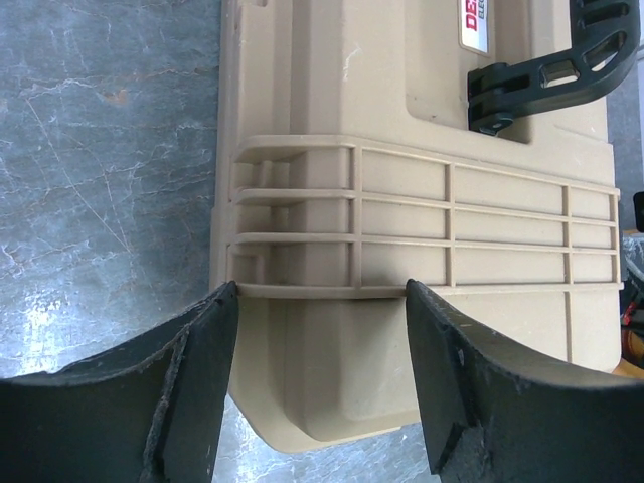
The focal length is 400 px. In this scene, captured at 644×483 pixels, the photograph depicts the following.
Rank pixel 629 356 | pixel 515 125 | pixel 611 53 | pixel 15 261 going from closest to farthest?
pixel 611 53, pixel 515 125, pixel 15 261, pixel 629 356

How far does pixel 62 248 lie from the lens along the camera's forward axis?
0.282m

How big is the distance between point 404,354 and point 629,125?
78.6 cm

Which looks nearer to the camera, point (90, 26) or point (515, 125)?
point (515, 125)

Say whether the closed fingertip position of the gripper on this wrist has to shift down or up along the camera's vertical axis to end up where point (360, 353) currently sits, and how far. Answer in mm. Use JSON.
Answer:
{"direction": "down", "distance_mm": 21}

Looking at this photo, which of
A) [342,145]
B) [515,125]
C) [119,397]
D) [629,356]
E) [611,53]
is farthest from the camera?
[629,356]

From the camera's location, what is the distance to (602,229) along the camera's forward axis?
8.74 inches

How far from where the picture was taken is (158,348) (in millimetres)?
87

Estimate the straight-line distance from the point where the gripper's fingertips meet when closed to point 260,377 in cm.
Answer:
4.2

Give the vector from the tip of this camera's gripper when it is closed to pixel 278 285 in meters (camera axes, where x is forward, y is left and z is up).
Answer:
(0.005, 0.017, 0.003)

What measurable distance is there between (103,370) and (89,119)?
28.7 centimetres

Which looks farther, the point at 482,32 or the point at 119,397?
the point at 482,32

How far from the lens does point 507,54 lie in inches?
8.73

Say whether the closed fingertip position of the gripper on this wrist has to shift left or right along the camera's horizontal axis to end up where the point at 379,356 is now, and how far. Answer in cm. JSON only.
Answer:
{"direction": "right", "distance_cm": 2.1}

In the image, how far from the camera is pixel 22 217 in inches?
10.69

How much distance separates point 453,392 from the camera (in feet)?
0.305

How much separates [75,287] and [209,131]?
0.161 m

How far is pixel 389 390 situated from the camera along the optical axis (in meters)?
0.149

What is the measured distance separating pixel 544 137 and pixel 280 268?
152 mm

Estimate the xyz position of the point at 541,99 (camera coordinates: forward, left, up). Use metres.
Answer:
(0.179, -0.098, 0.066)

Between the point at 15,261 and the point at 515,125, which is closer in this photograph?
the point at 515,125

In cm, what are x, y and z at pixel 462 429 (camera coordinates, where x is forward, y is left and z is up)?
(8.7, -3.0, -4.2)

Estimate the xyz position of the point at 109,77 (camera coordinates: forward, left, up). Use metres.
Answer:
(0.302, 0.170, 0.128)

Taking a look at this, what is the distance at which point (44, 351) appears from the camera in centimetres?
27.3

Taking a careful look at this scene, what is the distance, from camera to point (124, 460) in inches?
2.61

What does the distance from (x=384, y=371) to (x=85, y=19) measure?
0.336 meters

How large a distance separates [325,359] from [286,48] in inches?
4.87
